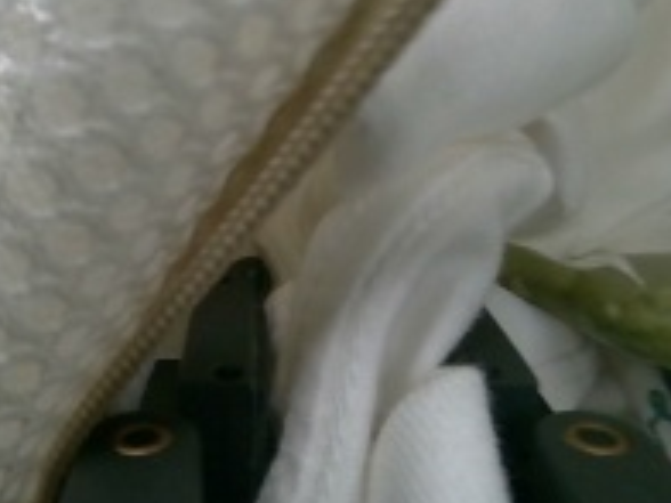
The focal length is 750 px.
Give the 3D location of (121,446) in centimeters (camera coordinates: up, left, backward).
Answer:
(-1.8, 2.0, -6.7)

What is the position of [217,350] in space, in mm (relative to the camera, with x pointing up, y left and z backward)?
(-11, 13, -80)

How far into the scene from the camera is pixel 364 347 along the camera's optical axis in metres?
0.079

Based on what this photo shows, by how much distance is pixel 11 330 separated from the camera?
3.05 inches

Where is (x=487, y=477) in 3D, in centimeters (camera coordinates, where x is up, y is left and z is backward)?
(-2.1, -1.4, -7.0)

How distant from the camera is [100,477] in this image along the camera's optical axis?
0.063m

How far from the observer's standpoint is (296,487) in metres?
0.072

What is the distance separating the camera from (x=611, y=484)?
65 mm

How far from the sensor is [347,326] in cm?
7.9

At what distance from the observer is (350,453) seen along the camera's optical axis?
0.074 m

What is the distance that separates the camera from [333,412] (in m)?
0.076

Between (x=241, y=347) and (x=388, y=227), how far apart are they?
0.067ft

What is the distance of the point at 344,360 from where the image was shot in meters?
0.078
